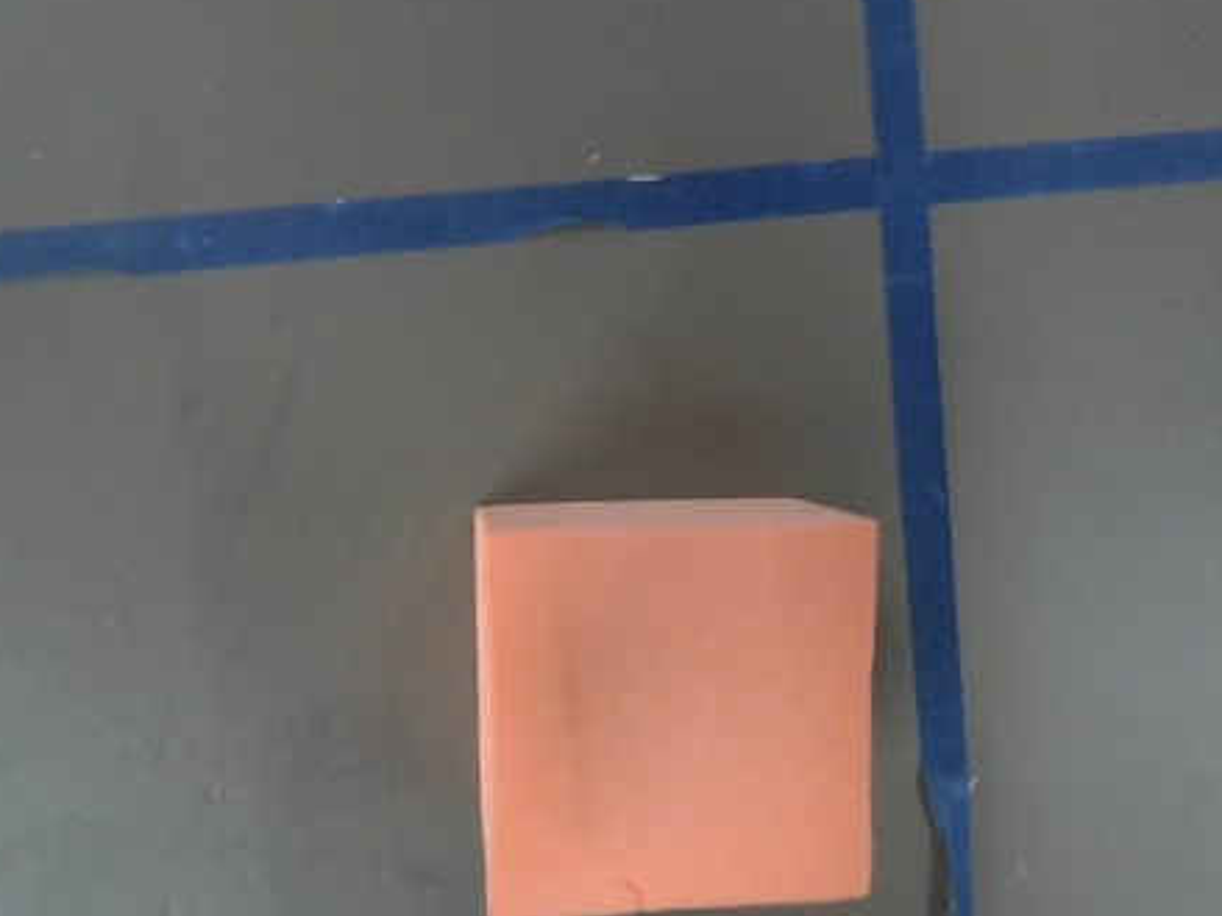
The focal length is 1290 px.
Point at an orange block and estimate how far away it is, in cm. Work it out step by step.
Pixel: (677, 650)
Edges: (479, 713), (869, 705)
Size in pixels = √((869 - 479)² + (713 - 705)²) = 390 px
Actual size ≈ 6.0 cm
Distance from the camera = focal length × actual size / size in pixels = 1290 × 6.0 / 390 = 19.8 cm
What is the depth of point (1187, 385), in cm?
26.1
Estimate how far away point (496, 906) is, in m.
0.197
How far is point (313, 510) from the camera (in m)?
0.242
